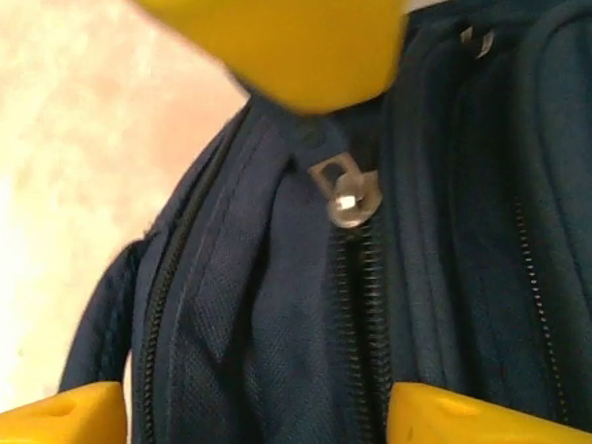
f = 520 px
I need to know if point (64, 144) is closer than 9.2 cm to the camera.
No
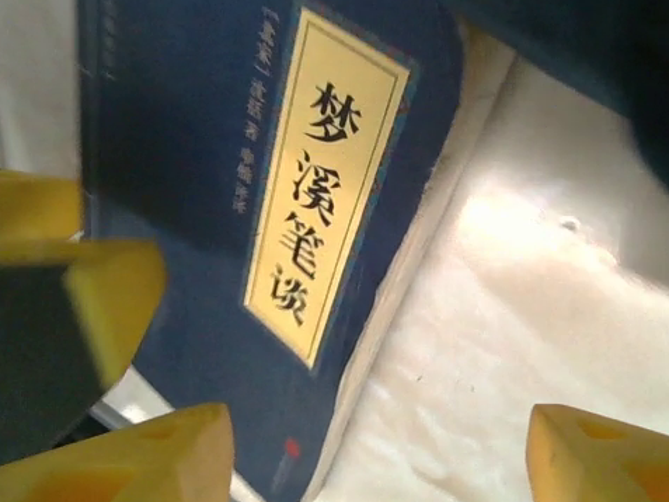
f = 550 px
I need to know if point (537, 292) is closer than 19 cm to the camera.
Yes
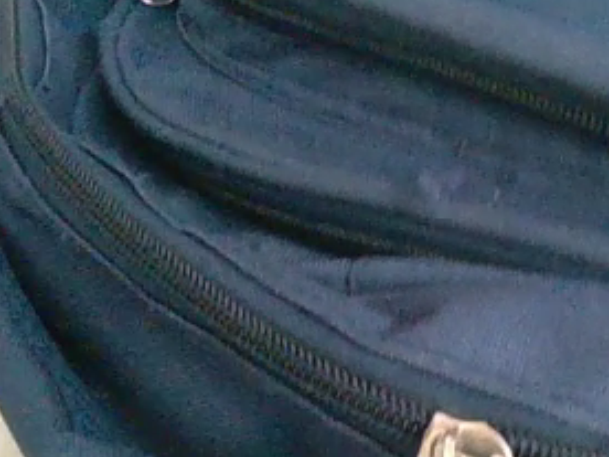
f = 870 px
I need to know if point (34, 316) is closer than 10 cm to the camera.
No
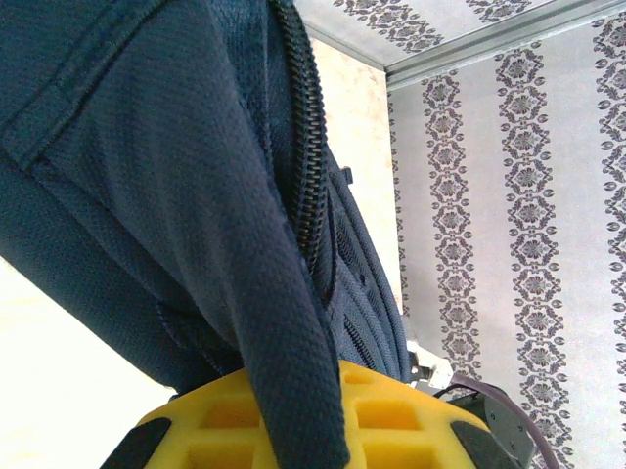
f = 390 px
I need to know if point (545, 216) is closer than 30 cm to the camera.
No
